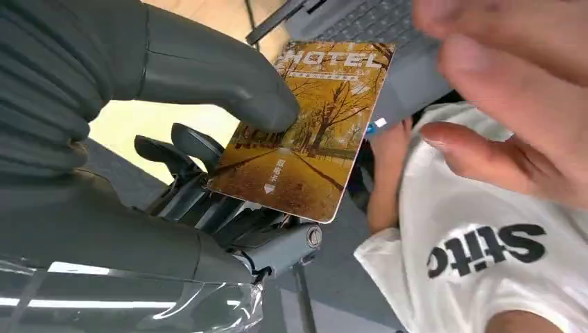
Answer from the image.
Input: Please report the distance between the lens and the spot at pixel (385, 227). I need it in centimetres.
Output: Around 81.2 centimeters.
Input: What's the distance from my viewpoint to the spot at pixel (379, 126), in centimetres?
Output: Estimated at 50.6 centimeters.
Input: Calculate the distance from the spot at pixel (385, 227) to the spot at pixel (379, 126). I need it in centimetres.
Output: ~39.7 centimeters
